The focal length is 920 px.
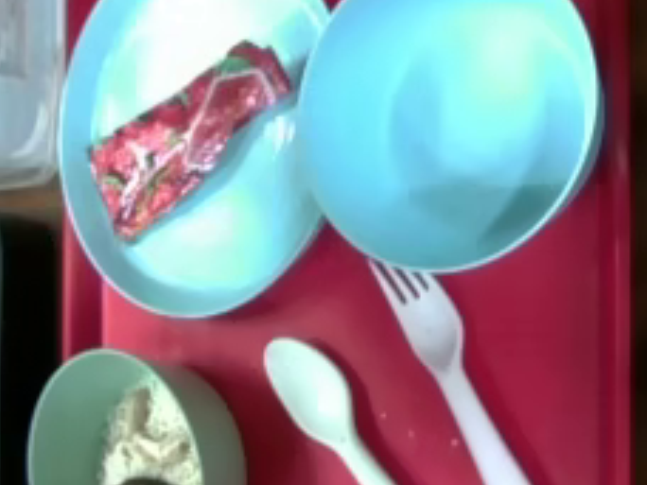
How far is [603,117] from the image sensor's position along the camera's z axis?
1.012 feet

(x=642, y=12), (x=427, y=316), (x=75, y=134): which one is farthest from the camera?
(x=75, y=134)

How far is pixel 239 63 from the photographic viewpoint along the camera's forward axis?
0.42m

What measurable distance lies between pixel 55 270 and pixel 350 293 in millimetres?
200

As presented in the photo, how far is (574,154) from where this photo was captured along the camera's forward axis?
33.9 cm

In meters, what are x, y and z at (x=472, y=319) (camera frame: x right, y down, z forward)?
(0.059, 0.031, 0.370)

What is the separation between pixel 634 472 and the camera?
13.17 inches

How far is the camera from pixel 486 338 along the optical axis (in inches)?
14.45

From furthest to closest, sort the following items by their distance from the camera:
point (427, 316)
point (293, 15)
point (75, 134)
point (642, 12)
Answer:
point (75, 134), point (293, 15), point (427, 316), point (642, 12)

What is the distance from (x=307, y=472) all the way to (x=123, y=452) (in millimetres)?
107

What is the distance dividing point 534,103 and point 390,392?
0.438ft

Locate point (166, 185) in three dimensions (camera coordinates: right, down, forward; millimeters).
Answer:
(-79, -28, 458)

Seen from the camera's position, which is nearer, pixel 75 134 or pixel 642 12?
pixel 642 12

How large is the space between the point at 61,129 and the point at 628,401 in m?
0.32

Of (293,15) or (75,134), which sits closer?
(293,15)

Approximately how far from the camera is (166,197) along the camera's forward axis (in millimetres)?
459

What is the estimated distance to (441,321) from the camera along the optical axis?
1.222ft

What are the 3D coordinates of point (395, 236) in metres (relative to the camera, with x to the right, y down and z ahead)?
(0.028, -0.002, 0.359)

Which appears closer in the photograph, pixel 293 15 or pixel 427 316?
pixel 427 316

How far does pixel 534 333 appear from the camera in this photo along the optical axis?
0.35 metres

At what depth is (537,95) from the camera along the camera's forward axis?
355 mm

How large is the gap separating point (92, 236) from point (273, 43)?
142 mm

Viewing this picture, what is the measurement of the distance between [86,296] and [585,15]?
0.971 feet
